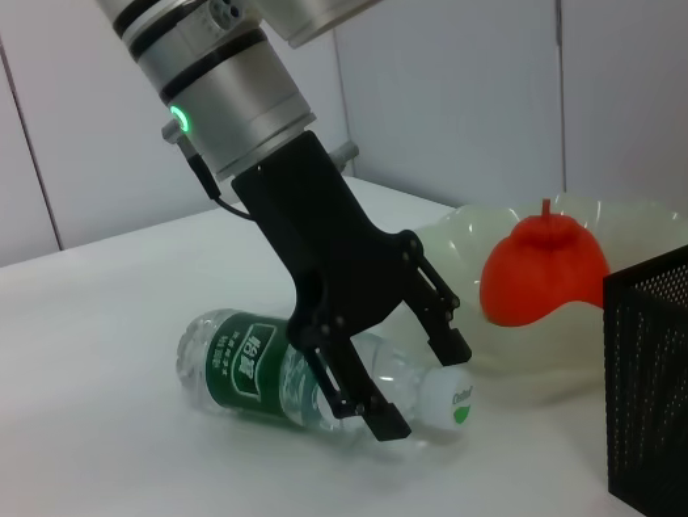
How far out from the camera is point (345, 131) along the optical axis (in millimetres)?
1016

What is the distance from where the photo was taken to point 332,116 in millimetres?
1002

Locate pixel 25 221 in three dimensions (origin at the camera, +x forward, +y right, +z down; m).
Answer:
(0.862, -0.339, -0.039)

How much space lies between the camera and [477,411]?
455mm

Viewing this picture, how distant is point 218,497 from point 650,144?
0.386 metres

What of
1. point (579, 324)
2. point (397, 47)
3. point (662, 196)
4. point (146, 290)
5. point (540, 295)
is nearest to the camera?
point (579, 324)

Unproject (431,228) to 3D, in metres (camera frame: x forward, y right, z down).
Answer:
(0.607, 0.067, -0.023)

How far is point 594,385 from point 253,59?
0.274 metres

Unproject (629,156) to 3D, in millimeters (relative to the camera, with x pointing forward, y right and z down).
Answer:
(593, 213, -75)

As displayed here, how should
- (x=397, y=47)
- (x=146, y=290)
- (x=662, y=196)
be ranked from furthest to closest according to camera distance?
1. (x=397, y=47)
2. (x=146, y=290)
3. (x=662, y=196)

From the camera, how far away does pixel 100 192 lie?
89.2 centimetres

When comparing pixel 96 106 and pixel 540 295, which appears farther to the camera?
pixel 96 106

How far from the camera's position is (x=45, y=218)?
34.30 inches

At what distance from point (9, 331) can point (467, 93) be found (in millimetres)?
459

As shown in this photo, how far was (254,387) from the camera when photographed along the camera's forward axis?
1.451 feet

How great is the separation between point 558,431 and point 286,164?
0.698ft

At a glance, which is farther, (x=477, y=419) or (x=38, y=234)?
(x=38, y=234)

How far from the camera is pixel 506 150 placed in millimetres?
726

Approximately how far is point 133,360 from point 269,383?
186 mm

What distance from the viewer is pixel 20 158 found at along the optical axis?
846 mm

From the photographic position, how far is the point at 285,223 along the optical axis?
341mm

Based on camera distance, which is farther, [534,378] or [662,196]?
[662,196]

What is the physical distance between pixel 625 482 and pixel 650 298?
0.099 metres
